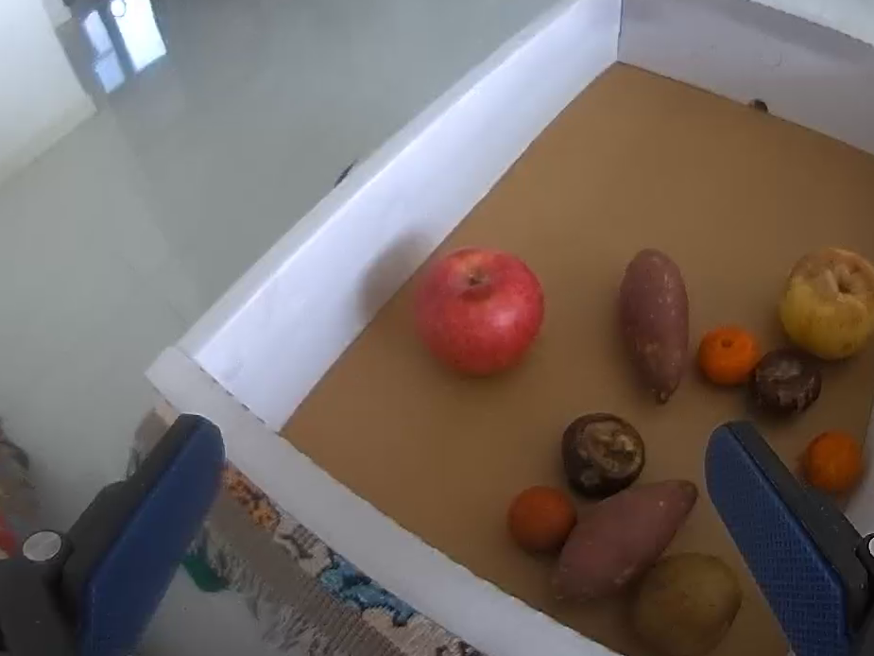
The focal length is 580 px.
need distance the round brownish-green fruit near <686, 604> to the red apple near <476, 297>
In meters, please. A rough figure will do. 0.17
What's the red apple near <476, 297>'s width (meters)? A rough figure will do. 0.07
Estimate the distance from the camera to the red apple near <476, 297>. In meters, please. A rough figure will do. 0.29
